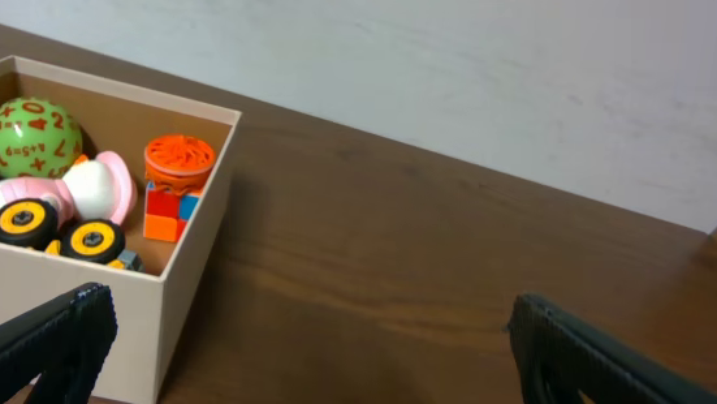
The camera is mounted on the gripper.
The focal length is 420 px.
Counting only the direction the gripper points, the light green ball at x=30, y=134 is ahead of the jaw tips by 0.199 m.
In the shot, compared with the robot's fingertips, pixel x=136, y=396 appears lower.
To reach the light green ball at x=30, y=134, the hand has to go left.
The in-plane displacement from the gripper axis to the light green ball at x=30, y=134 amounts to 0.193 m to the left and 0.028 m down.
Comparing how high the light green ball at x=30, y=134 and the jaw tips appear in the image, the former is higher.
